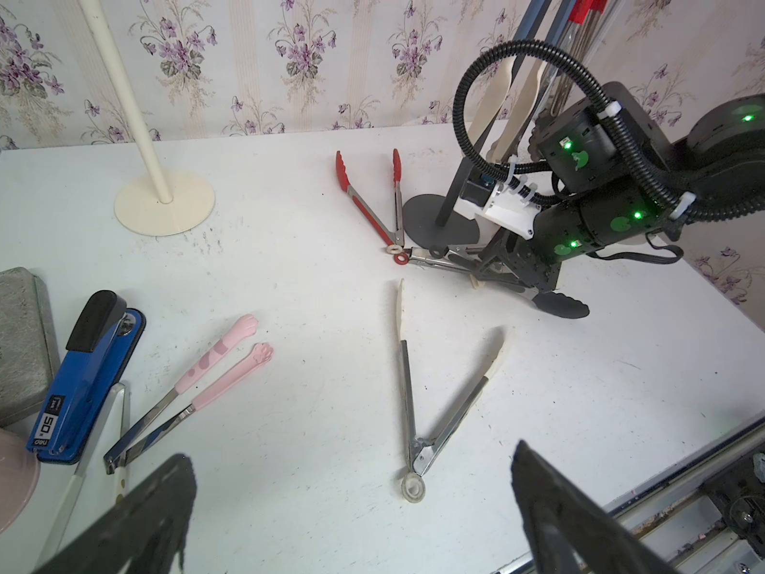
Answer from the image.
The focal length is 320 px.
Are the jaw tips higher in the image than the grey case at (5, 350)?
no

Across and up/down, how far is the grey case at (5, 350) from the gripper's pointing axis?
left 341mm, down 108mm

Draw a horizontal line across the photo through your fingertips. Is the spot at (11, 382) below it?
no

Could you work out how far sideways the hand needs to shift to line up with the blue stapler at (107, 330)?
left 254mm

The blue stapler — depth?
334mm

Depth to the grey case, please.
316mm

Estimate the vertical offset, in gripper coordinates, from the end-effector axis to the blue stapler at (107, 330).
down 102mm

